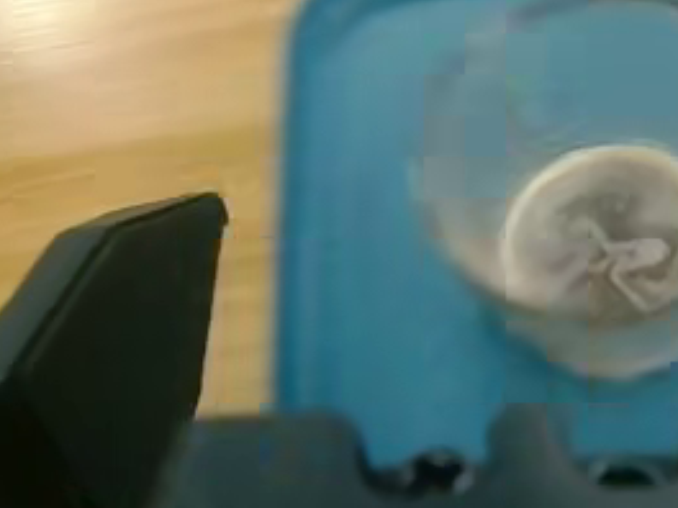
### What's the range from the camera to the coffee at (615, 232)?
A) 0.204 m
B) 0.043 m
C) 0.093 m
A

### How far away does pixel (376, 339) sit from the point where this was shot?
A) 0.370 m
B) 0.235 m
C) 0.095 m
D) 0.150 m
B

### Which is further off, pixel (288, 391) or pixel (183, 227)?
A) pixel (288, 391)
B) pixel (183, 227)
A

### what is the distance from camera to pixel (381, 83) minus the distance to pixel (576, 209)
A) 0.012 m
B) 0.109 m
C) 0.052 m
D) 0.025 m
C

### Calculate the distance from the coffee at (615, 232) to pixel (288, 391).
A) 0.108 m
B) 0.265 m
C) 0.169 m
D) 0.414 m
A

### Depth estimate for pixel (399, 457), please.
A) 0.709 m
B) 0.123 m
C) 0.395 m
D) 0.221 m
D

